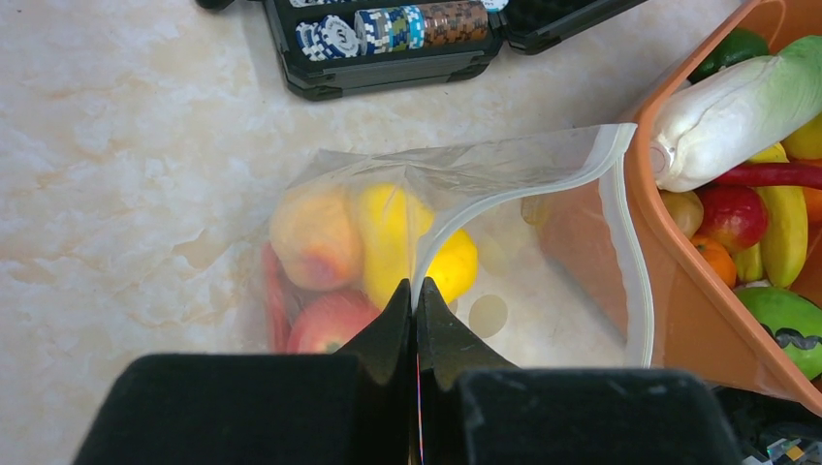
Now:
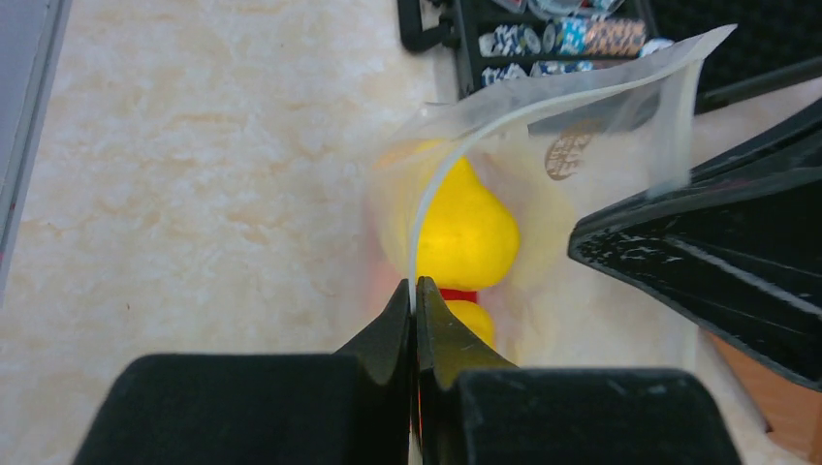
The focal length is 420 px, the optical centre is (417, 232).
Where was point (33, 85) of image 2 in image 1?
out of view
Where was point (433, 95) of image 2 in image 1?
[248, 60]
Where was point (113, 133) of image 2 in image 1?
out of view
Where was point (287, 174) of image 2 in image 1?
[65, 186]
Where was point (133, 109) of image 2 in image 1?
out of view
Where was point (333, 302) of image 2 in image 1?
[163, 333]
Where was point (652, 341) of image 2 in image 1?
[524, 292]
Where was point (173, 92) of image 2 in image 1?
out of view
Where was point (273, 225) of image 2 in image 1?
[58, 254]
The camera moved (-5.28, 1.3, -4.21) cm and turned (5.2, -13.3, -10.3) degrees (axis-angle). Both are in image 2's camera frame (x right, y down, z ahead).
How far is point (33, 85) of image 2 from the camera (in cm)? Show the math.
In image 1: out of view, so can't triangulate
Depth by eye ≈ 42.2 cm
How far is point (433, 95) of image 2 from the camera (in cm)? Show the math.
In image 1: (248, 60)
Lens distortion: small
Corrected for the turn = (248, 60) rotated by (-5.2, 13.3, 10.3) degrees = (383, 94)
Shift in x = 383 − 433 = -50 px
Pixels from centre = 383 − 417 = -34 px
Depth = (focal length × move right − pixels from centre × move ahead) / shift = (420 × (-5.28) − (-34) × (-4.21)) / (-50) = (-2217.6 − 143.14) / (-50) = -2360.74 / (-50) = 47.2 cm
